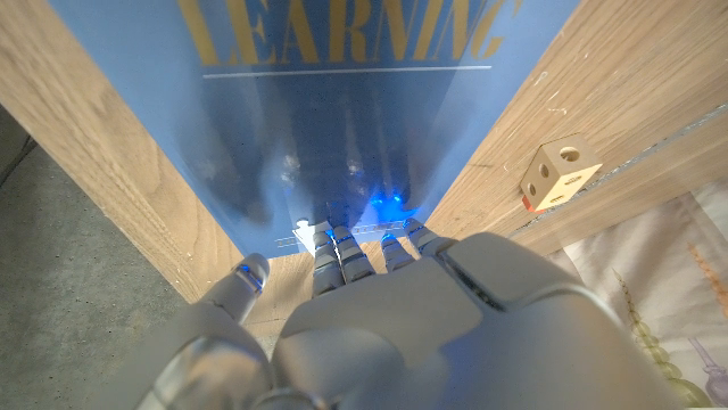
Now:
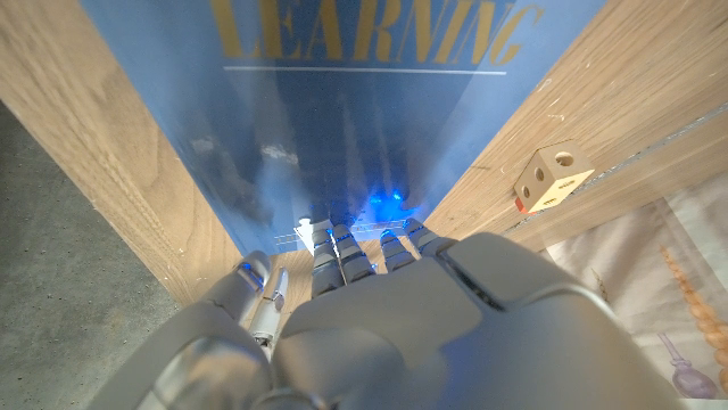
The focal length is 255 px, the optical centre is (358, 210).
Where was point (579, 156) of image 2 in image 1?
[586, 151]
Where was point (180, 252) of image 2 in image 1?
[188, 256]
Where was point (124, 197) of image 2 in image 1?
[131, 204]
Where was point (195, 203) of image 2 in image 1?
[197, 208]
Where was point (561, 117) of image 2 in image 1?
[563, 111]
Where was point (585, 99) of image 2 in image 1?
[587, 91]
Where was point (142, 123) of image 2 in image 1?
[141, 133]
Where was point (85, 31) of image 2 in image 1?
[82, 49]
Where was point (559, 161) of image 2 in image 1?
[564, 156]
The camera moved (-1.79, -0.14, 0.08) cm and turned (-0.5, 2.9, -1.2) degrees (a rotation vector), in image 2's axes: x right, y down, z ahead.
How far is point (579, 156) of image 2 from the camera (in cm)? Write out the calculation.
Match in image 1: (586, 151)
Lens distortion: small
Corrected for the turn = (586, 151) rotated by (0.5, -2.9, 1.2) degrees = (565, 156)
Shift in x = 565 − 579 = -14 px
Pixels from centre = 565 − 358 = 207 px
Depth = (focal length × move right − pixels from centre × move ahead) / shift = (255 × (-1.79) − 207 × 0.08) / (-14) = (-456.45 − 16.56) / (-14) = -473.01 / (-14) = 33.8 cm
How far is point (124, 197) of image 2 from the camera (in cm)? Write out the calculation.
Match in image 1: (131, 204)
Lens distortion: small
Corrected for the turn = (131, 204) rotated by (0.5, -2.9, 1.2) degrees = (107, 196)
Shift in x = 107 − 124 = -17 px
Pixels from centre = 107 − 358 = -251 px
Depth = (focal length × move right − pixels from centre × move ahead) / shift = (255 × (-1.79) − (-251) × 0.08) / (-17) = (-456.45 − (-20.08)) / (-17) = -436.37 / (-17) = 25.7 cm
